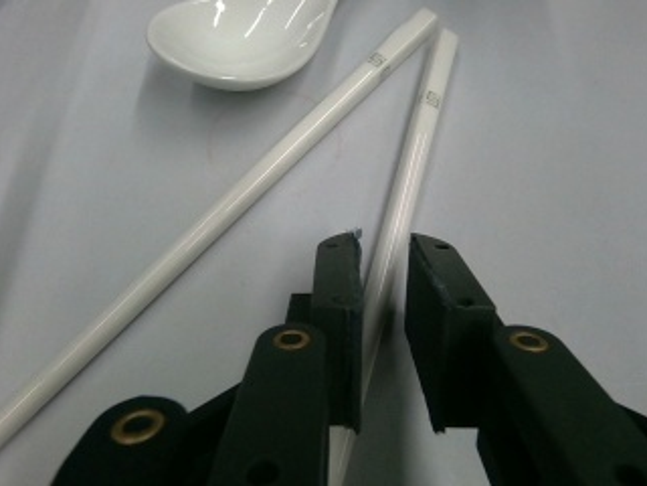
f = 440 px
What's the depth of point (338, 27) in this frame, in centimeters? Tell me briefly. Maybe 15.4 centimetres.
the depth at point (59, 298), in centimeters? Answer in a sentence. It's roughly 11.3 centimetres from the lens.
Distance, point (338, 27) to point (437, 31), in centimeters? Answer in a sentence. The distance is about 3.5 centimetres.
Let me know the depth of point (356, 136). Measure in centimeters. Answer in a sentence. The camera is 13.4 centimetres from point (356, 136).
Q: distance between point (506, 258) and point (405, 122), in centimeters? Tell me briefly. roughly 5.2 centimetres
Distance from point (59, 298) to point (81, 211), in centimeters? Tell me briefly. Just about 2.5 centimetres.
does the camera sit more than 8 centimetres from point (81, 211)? Yes.
